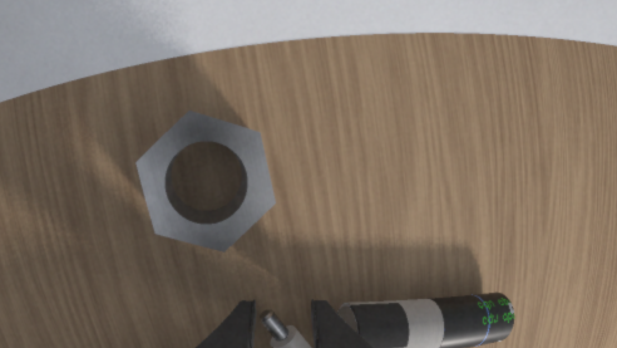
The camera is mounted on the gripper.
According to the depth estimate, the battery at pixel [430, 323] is 4.3 inches from the camera.
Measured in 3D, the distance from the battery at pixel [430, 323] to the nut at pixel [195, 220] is 3.2 inches.
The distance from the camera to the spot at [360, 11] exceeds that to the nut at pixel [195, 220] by 0.8 inches.
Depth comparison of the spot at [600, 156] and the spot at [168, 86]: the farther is the spot at [600, 156].
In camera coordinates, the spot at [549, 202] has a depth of 5.8 inches.
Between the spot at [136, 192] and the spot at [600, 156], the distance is 8.6 inches.
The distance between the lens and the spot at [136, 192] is 3.9 inches.
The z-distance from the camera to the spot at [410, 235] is 4.9 inches.
